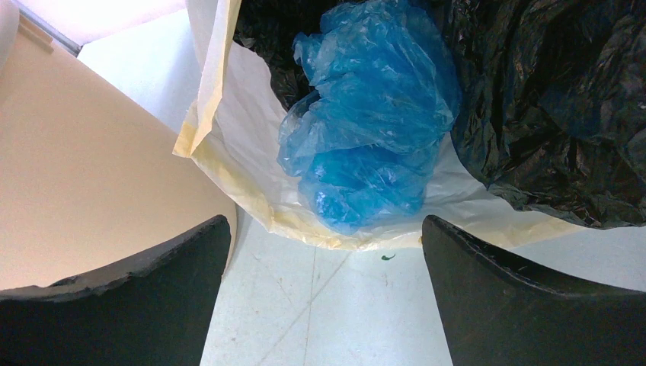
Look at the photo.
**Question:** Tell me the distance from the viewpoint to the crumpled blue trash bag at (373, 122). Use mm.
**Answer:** Maybe 180 millimeters.

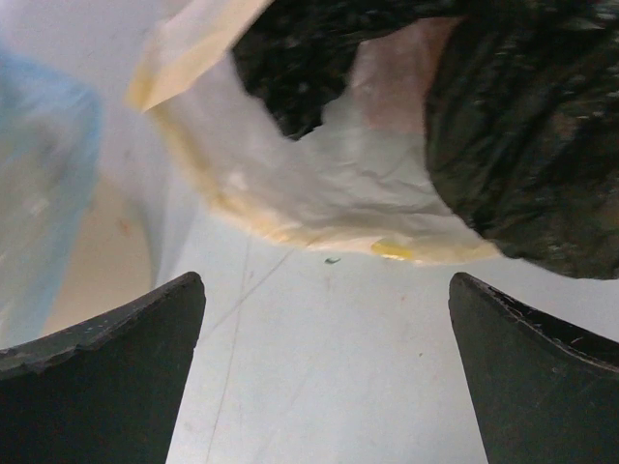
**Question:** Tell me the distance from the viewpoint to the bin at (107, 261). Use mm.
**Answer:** Maybe 342 millimeters.

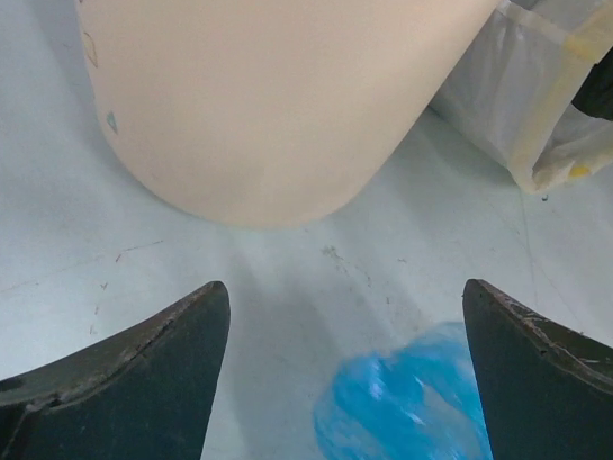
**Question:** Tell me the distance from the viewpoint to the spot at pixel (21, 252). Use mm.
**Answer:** Maybe 285 millimeters.

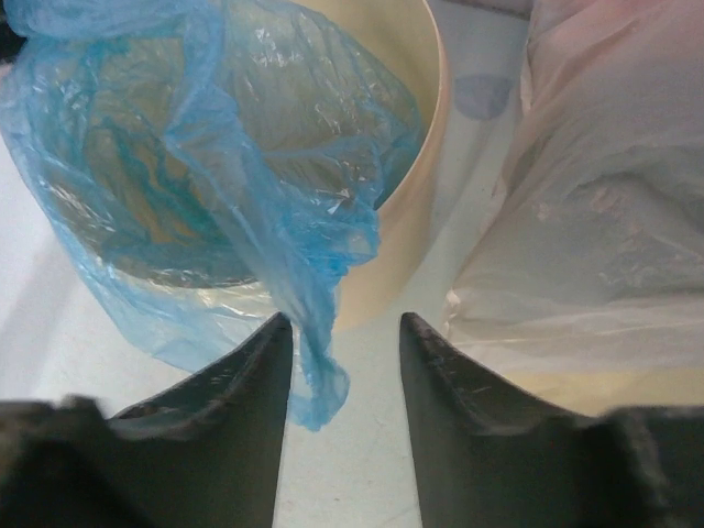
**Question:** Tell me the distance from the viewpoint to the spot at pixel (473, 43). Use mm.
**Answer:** Maybe 526 millimeters.

